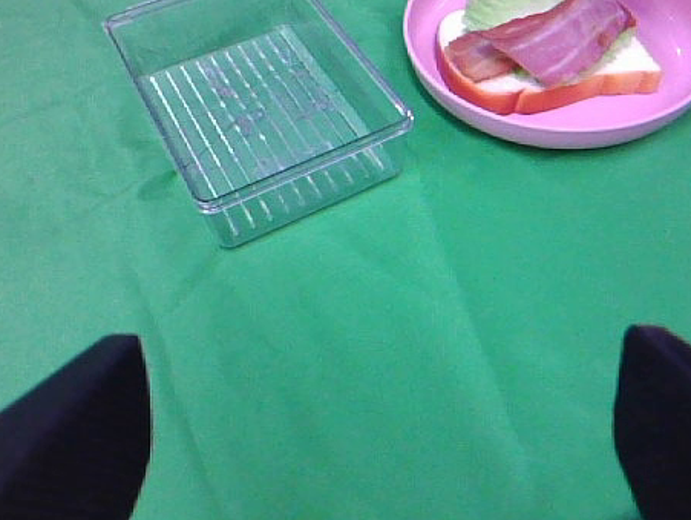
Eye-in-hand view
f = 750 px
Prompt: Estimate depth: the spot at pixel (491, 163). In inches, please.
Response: 18in

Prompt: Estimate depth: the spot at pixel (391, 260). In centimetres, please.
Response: 43cm

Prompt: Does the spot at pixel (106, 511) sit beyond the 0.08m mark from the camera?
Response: Yes

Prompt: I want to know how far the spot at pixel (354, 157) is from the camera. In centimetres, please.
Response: 43cm

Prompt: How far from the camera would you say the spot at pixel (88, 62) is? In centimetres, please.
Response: 55cm

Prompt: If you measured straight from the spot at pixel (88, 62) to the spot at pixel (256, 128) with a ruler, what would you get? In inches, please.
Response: 6in

